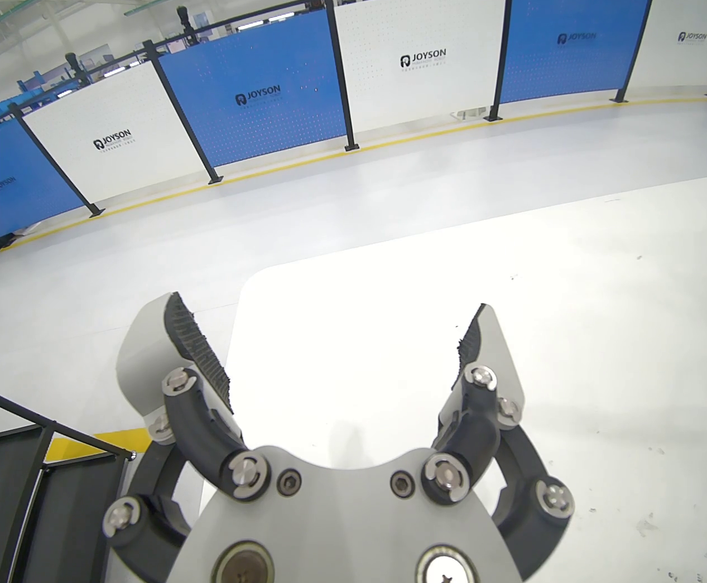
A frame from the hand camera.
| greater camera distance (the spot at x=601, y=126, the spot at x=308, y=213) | spot at x=601, y=126 |
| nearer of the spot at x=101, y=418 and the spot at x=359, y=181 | spot at x=101, y=418 |
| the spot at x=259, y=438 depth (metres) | 0.27 |
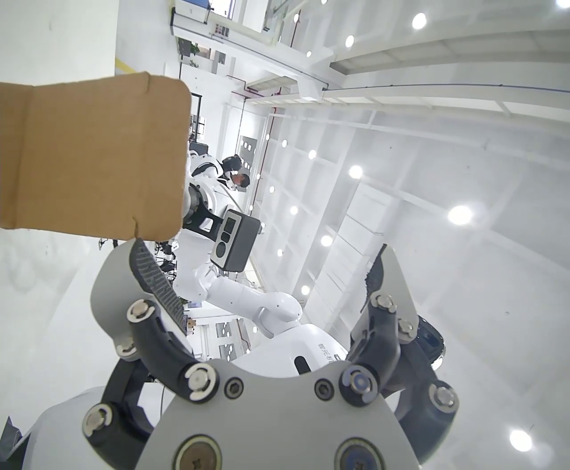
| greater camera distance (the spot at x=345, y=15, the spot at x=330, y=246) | spot at x=330, y=246 |
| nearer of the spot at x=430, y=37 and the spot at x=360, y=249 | spot at x=430, y=37 |
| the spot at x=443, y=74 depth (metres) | 4.56 |
